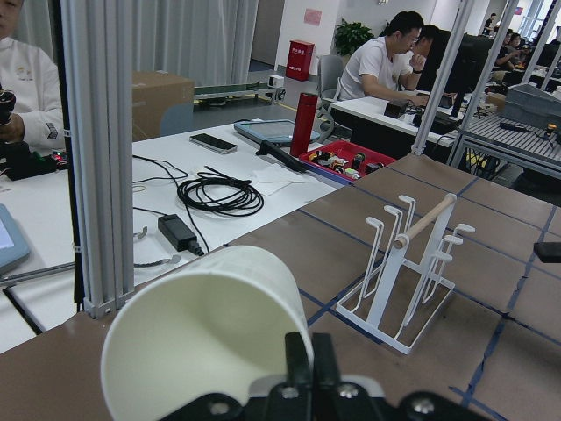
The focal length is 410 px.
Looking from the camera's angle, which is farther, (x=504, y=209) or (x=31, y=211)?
(x=504, y=209)

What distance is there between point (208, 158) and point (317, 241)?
0.71 metres

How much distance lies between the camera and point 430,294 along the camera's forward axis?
70.1 centimetres

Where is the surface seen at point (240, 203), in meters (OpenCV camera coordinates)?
(-0.117, -0.026, 1.131)

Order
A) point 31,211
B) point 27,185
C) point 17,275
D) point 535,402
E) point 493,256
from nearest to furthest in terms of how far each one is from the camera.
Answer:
point 535,402 < point 17,275 < point 493,256 < point 31,211 < point 27,185

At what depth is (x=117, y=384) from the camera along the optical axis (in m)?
0.16

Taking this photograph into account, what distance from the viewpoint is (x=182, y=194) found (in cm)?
112.7

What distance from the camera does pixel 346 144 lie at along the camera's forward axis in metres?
1.59

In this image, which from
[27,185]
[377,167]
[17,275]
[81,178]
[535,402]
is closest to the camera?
[81,178]

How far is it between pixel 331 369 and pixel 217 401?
0.04 metres

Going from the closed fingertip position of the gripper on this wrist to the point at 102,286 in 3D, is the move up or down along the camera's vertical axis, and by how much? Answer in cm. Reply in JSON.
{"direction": "down", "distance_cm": 4.6}

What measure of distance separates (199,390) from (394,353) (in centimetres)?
46.0

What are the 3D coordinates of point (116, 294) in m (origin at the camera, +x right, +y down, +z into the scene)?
(-0.242, 0.119, 0.590)

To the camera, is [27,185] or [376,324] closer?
[376,324]

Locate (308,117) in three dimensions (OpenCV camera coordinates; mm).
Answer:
(88, -329, 1408)

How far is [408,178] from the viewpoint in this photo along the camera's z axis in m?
1.26

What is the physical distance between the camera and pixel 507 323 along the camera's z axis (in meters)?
0.68

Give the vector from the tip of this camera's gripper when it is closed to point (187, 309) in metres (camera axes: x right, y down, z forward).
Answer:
(-0.061, -0.008, 0.047)

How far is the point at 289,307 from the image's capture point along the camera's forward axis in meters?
0.15

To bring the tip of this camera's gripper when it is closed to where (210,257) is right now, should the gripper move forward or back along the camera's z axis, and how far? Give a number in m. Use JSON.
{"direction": "forward", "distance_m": 0.035}

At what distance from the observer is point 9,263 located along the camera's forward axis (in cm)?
75.3

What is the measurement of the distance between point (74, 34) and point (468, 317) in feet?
2.28

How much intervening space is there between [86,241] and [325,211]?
1.925ft

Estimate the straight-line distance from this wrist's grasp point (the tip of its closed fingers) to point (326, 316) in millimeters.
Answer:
504

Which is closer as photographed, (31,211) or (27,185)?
(31,211)

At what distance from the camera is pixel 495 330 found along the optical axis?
0.66 meters

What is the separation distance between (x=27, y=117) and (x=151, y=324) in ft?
4.03
